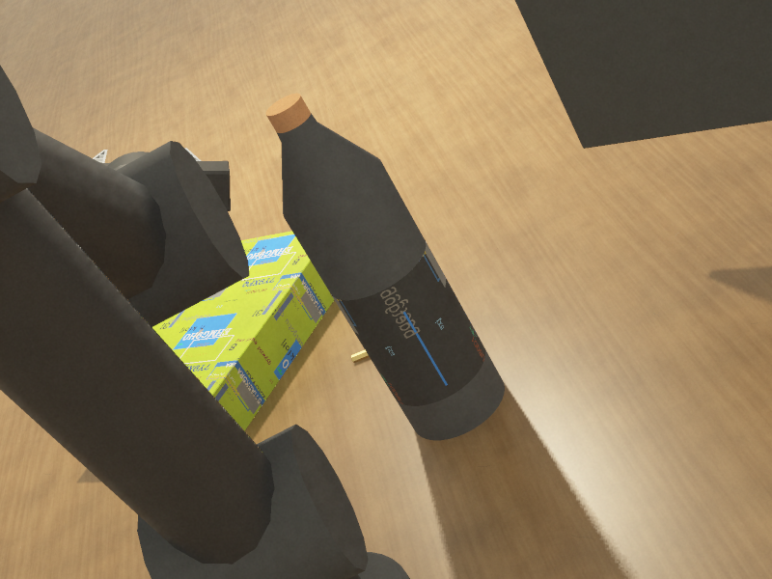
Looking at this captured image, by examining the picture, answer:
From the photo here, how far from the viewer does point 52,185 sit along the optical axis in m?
0.652

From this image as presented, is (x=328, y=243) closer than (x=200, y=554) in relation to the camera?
No

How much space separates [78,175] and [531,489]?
17.04 inches

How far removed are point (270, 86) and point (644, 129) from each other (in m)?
1.116

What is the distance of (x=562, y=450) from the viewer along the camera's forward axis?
956 mm

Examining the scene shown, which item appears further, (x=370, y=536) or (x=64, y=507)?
(x=64, y=507)

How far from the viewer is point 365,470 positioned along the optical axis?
105.7 centimetres

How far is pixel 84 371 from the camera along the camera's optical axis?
0.641m

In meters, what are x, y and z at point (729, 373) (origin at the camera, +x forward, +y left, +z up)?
(0.936, -0.260, -0.064)

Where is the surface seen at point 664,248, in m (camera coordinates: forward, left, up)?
(1.115, -0.251, 0.037)

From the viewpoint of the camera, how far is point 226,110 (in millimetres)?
2078

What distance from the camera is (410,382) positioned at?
39.72 inches

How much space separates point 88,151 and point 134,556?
129.7 centimetres

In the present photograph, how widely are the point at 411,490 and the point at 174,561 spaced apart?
0.271 metres

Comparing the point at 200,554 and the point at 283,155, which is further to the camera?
the point at 283,155

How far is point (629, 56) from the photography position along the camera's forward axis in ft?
3.321

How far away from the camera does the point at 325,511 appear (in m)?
0.790
